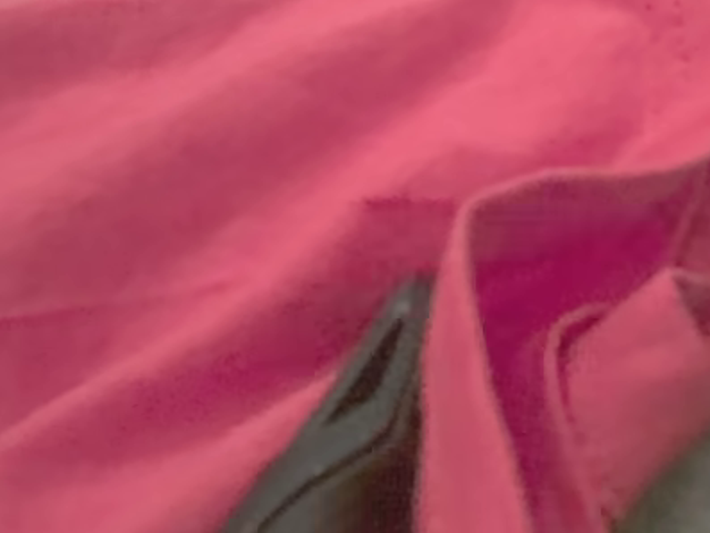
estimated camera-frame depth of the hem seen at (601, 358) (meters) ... 0.087
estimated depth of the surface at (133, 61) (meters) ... 0.131
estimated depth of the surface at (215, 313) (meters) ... 0.104
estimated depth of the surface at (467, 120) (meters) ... 0.107
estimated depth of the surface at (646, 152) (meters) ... 0.097
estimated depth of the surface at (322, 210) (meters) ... 0.107
